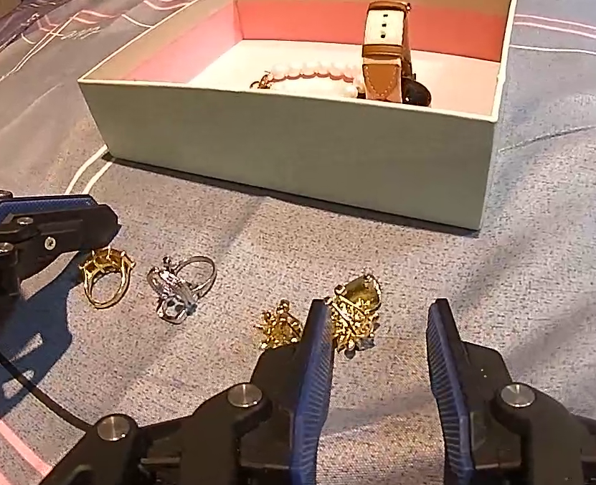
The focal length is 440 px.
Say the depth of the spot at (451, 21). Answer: It's 0.228 m away.
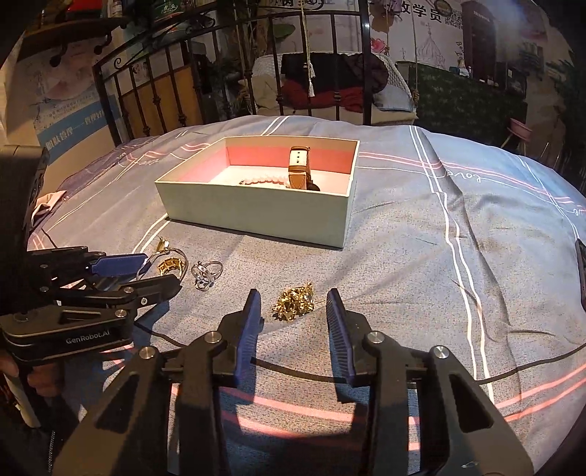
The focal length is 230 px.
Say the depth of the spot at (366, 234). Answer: It's 0.188 m away.
